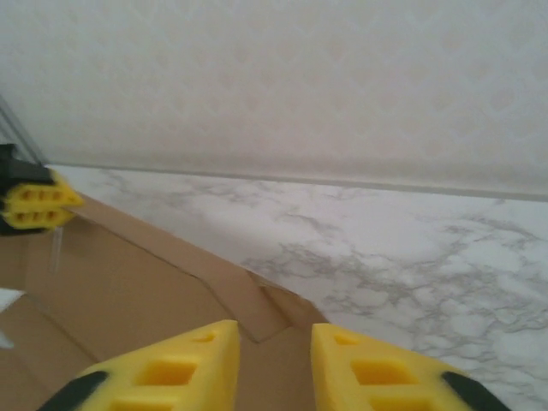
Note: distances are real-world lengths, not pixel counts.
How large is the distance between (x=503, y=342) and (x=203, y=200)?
41.8 cm

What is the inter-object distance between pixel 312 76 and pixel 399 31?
11.5 centimetres

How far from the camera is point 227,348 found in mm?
77

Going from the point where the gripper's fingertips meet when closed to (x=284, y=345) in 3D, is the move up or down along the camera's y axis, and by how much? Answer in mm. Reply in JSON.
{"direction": "down", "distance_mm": 49}

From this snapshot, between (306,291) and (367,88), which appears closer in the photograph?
(306,291)

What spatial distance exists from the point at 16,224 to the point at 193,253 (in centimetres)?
15.8

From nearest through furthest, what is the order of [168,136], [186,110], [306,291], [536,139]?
[306,291] < [536,139] < [186,110] < [168,136]

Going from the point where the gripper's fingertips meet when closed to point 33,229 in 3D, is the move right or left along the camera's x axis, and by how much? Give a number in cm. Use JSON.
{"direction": "left", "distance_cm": 20.9}

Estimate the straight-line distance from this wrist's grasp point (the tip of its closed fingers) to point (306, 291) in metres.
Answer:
0.293

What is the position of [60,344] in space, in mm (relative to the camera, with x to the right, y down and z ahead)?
(-235, 150, 368)

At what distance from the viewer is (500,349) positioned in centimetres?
29.9

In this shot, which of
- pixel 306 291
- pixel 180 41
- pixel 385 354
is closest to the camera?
pixel 385 354

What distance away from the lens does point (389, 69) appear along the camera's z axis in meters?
0.406

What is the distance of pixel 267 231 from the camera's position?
0.461 meters

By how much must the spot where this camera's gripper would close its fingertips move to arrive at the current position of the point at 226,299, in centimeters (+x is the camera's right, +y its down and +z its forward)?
(-3.1, 2.2, 12.1)

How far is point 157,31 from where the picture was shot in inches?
18.29

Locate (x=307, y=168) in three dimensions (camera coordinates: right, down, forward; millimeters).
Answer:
(55, -65, 550)

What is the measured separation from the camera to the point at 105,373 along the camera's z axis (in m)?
0.063

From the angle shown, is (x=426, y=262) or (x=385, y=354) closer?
(x=385, y=354)

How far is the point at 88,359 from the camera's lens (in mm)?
351

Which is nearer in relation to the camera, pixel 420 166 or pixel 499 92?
pixel 499 92

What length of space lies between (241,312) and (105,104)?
530 mm

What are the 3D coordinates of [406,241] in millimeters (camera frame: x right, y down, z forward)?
(161, 40, 410)

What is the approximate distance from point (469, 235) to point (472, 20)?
0.236 meters

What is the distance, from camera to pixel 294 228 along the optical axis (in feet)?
1.498

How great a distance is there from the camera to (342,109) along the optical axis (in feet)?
1.509

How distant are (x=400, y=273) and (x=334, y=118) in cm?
22.9
